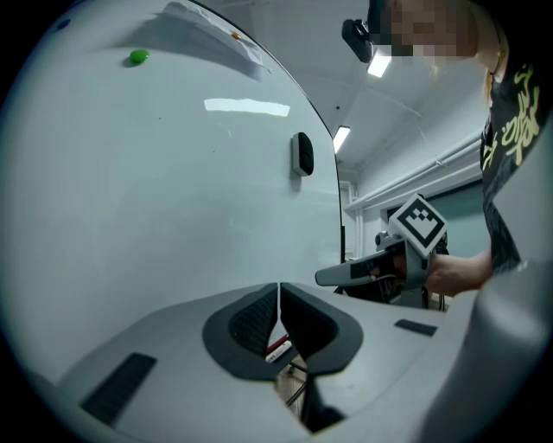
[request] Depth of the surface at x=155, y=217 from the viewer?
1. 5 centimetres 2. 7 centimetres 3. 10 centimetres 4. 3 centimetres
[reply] 3.
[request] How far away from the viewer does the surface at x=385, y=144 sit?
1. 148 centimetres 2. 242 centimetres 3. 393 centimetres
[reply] 2.
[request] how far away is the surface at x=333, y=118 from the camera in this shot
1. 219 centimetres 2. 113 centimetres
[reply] 1.
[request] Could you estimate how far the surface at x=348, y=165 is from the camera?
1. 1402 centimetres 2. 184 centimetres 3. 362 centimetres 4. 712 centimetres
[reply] 3.
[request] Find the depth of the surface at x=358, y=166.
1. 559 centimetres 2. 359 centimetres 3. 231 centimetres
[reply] 2.
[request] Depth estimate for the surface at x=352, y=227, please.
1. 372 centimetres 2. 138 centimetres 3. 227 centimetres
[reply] 1.
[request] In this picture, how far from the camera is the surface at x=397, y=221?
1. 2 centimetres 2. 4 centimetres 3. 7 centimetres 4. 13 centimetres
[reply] 4.
